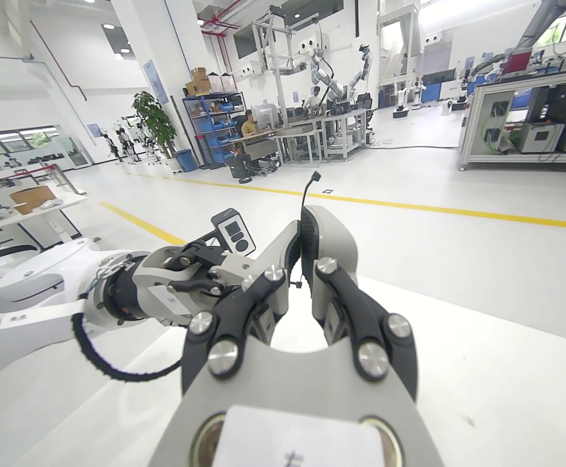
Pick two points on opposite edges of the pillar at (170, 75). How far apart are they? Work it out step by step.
Real size ≈ 148.9 cm
Opposite edges: (148, 85), (210, 58)
Apparent size = √((210 - 148)² + (85 - 58)²) = 68 px
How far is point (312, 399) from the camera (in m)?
0.051
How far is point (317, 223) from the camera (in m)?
0.105
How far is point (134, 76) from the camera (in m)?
5.544
